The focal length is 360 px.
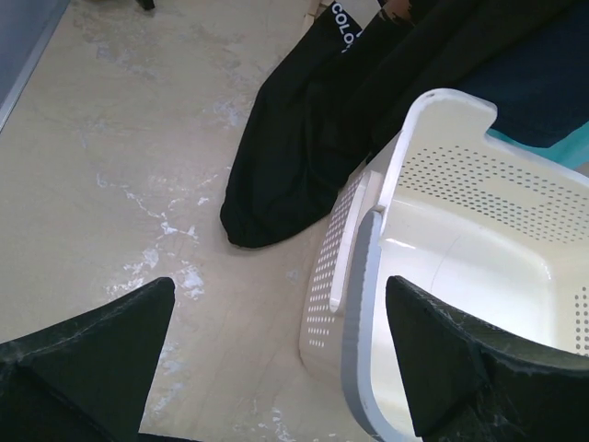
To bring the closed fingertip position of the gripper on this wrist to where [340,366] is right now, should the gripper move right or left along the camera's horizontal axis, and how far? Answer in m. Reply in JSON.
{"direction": "right", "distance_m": 0.035}

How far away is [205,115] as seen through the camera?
434 millimetres

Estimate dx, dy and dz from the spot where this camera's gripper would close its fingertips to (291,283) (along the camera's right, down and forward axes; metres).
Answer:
(-0.001, 0.042, 0.261)

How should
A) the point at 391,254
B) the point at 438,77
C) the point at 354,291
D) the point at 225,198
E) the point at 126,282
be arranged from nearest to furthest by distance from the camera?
1. the point at 354,291
2. the point at 438,77
3. the point at 126,282
4. the point at 225,198
5. the point at 391,254

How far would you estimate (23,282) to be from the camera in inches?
13.46

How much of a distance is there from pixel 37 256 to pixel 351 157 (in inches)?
14.02

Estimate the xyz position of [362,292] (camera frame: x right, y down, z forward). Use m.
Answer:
(0.039, 0.042, 0.219)

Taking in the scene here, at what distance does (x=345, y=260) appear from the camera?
28.7 centimetres

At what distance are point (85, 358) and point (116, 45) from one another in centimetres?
45.5

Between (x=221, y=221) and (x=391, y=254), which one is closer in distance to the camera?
(x=221, y=221)

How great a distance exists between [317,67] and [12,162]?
1.150 feet

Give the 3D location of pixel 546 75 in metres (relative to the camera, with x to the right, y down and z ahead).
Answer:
(0.167, -0.101, 0.239)

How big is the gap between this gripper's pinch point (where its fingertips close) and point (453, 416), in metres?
0.080

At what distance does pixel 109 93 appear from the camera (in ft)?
1.348

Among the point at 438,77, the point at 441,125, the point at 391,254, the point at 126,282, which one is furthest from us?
the point at 391,254

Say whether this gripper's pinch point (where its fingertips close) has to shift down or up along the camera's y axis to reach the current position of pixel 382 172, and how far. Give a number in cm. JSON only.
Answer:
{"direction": "up", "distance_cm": 6.2}

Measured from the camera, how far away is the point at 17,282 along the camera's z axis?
341 millimetres

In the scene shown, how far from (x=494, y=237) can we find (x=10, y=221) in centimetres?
57.0

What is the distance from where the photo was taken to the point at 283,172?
422 mm

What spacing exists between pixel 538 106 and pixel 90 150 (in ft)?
1.405

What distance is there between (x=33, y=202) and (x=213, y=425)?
0.954 ft

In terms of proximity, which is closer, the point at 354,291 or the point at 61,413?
the point at 61,413

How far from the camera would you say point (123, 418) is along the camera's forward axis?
105mm

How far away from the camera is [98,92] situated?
408 mm

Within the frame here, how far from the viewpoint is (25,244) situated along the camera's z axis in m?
0.351

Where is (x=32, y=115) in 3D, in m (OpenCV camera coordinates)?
(-0.289, -0.118, 0.383)

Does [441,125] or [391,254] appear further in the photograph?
[391,254]
